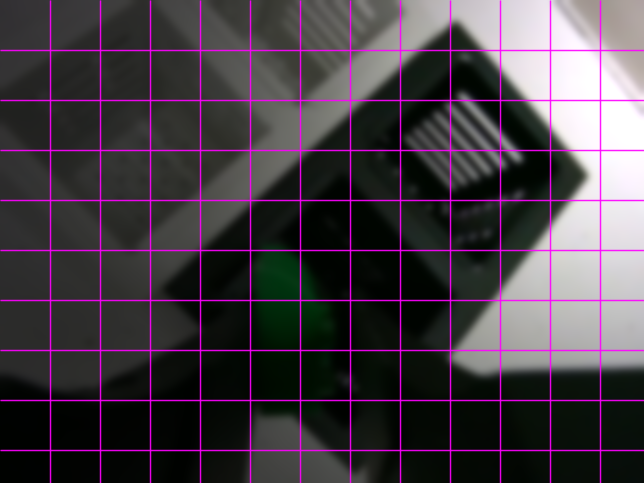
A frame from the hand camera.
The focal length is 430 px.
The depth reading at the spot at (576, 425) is 1.2 inches.
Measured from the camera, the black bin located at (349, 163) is 7.4 inches away.
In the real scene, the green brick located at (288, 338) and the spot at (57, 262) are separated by 8.3 inches, point to point.
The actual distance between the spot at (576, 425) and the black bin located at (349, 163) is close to 6.4 inches.
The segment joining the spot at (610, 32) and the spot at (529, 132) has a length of 12.2 inches.
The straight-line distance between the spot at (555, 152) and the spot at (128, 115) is 9.3 inches.
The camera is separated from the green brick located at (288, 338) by 5.0 inches.
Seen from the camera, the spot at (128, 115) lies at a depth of 9.8 inches.
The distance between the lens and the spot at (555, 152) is 8.6 inches.
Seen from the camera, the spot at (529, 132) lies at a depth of 8.5 inches.
